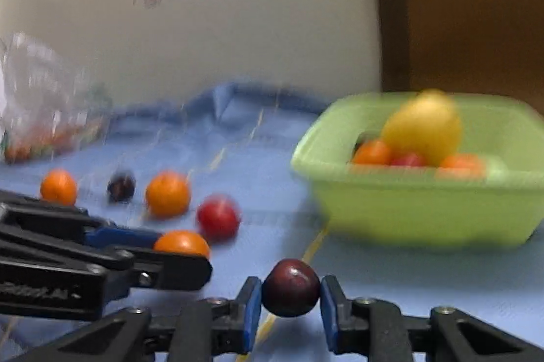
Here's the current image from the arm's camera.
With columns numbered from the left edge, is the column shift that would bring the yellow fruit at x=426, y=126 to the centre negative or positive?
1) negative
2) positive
1

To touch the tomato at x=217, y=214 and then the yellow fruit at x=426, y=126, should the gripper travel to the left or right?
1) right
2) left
1

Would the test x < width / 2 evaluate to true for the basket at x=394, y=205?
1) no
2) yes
1

